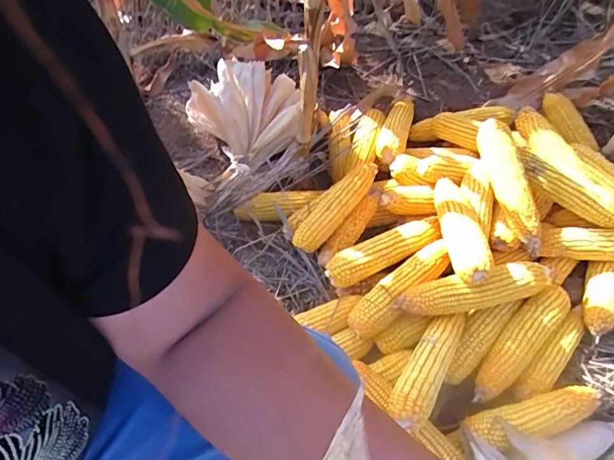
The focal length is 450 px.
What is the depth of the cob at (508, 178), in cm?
77.4
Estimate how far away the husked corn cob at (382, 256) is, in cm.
77.0
